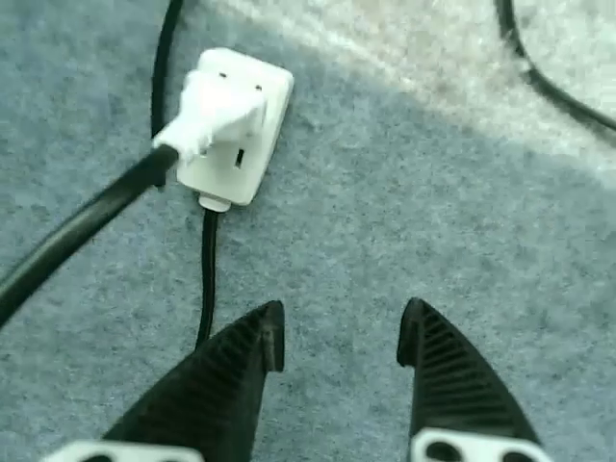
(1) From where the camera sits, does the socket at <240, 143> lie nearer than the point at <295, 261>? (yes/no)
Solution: Yes
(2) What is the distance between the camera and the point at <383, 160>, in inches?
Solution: 7 in
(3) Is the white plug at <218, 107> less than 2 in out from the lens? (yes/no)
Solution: No
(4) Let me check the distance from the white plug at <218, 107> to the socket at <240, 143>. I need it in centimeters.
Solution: 3 cm
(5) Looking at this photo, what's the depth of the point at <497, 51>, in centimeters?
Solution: 16 cm
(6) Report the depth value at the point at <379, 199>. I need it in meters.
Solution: 0.17 m
